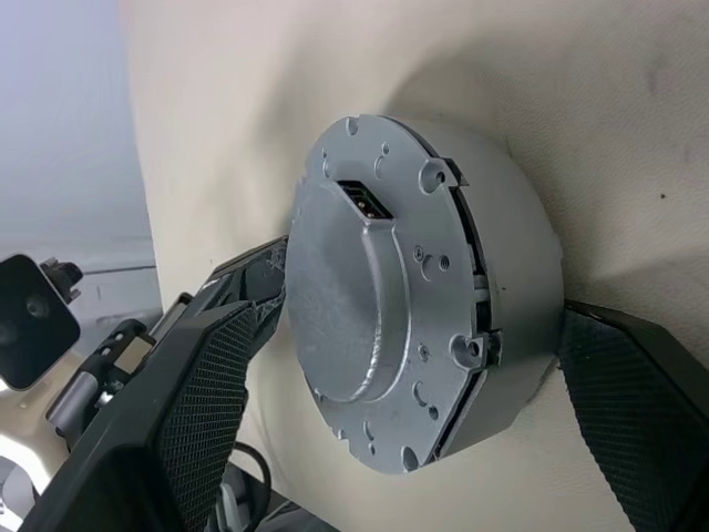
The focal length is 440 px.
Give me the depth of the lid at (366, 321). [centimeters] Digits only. 9.6
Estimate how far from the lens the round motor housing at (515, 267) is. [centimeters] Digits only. 8.3
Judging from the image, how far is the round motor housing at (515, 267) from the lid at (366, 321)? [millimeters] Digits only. 33
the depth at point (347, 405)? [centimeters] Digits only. 12.0
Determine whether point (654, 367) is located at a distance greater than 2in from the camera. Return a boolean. True
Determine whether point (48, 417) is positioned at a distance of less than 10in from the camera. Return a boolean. True
